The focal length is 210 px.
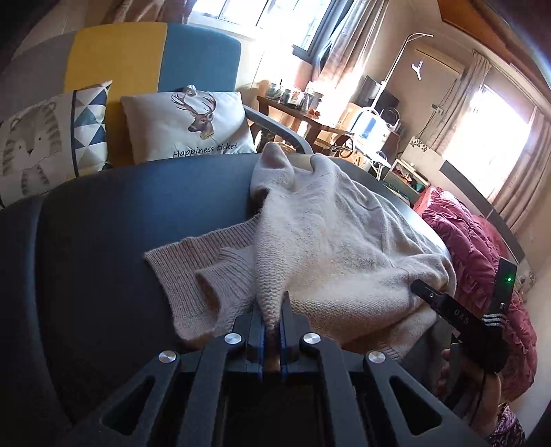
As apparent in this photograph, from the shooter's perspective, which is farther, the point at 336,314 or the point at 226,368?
the point at 336,314

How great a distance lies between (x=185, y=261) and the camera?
0.177 metres

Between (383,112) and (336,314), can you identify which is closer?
(336,314)

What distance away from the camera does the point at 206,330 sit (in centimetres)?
14.1

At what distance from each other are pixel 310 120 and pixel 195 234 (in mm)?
1048

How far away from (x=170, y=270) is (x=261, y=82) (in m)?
1.427

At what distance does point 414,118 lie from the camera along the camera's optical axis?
6.528ft

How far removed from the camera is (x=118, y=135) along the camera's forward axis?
512mm

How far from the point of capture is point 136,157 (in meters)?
0.530

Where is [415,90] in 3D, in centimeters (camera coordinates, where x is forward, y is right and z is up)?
(178.1, 192.2, 199.4)

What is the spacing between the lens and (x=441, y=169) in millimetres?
1974

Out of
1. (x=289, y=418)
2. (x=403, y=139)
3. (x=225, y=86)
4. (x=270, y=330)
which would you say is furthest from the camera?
(x=403, y=139)

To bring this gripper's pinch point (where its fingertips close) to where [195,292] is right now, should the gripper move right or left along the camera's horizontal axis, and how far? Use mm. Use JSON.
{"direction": "left", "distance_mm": 63}

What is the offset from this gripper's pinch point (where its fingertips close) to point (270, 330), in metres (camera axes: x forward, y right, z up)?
(-0.040, -0.001, -0.007)

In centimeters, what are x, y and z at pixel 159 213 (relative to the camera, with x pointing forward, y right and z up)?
(23.0, -13.7, 3.1)

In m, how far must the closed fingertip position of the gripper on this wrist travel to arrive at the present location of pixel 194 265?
0.082

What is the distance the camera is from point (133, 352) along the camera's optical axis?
0.398 ft

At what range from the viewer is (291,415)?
127 millimetres

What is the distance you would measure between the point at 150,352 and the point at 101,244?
12.7 cm

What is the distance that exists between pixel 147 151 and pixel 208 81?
1.442ft

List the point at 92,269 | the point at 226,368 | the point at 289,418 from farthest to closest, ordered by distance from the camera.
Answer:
the point at 92,269 → the point at 289,418 → the point at 226,368

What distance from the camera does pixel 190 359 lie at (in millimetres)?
67

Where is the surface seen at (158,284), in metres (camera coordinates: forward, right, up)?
(0.171, -0.105, -0.042)

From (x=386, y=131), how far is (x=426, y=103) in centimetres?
101.4

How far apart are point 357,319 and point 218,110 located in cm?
80.4

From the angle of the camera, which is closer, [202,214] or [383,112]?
[202,214]

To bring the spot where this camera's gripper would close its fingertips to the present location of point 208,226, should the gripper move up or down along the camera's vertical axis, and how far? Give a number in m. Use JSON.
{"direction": "up", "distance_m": 0.051}
